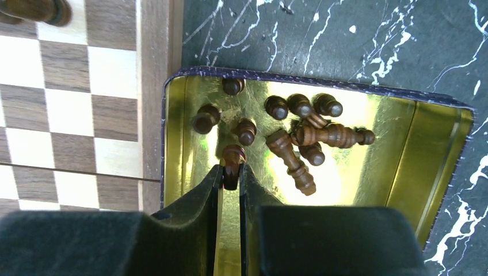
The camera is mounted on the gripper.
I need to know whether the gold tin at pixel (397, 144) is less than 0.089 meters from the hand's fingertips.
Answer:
Nope.
